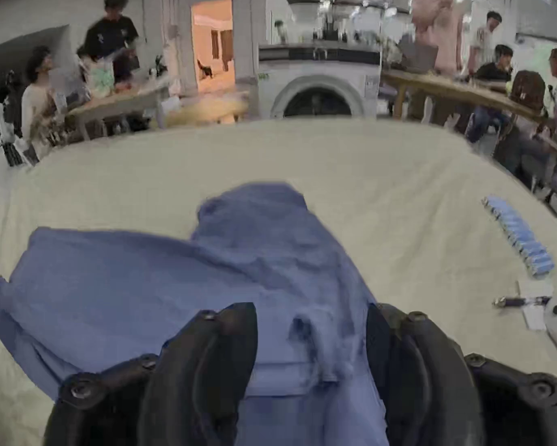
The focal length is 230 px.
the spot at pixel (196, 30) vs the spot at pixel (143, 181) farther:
the spot at pixel (196, 30)
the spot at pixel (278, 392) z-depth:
16.9cm
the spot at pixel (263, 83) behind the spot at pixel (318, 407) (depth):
80.4cm
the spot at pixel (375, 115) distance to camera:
98.8cm
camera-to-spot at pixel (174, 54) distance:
441.1cm
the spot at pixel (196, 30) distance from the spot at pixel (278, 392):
698.5cm
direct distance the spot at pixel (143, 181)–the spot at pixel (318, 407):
53.8cm
